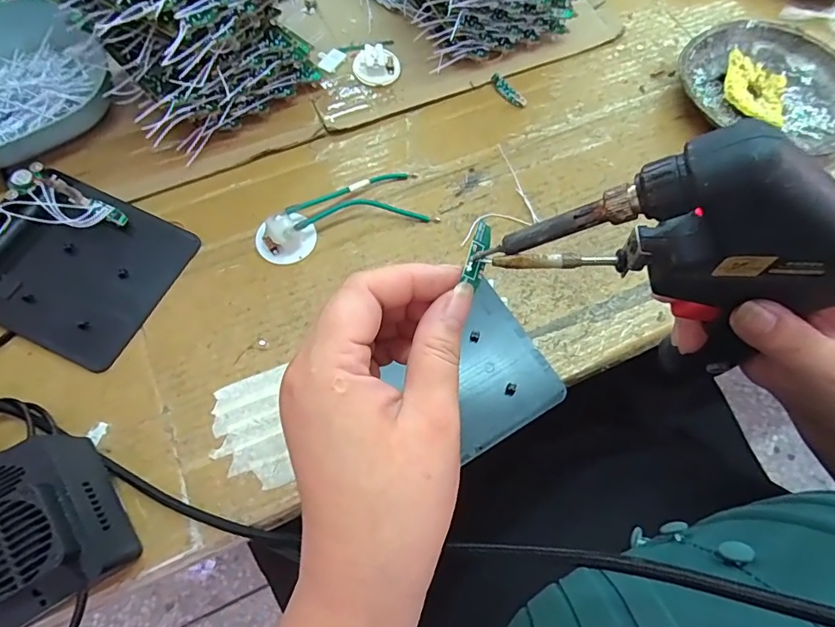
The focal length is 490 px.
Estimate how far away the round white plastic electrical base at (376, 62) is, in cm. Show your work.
Opposite edges: (351, 67), (400, 67)
Actual span ≈ 4.1 cm
Apparent span = 400 - 351 = 49 px
Depth = focal length * actual span / apparent span = 490 * 4.1 / 49 = 41.0 cm
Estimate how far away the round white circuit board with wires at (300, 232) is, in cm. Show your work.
Opposite edges: (269, 263), (430, 216)
Actual span ≈ 12.2 cm
Apparent span = sqrt((430 - 269)^2 + (263 - 216)^2) = 168 px
Depth = focal length * actual span / apparent span = 490 * 12.2 / 168 = 35.6 cm
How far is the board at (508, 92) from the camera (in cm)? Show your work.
Opposite edges: (492, 76), (523, 107)
Actual span ≈ 3.8 cm
Apparent span = sqrt((523 - 492)^2 + (107 - 76)^2) = 44 px
Depth = focal length * actual span / apparent span = 490 * 3.8 / 44 = 42.3 cm
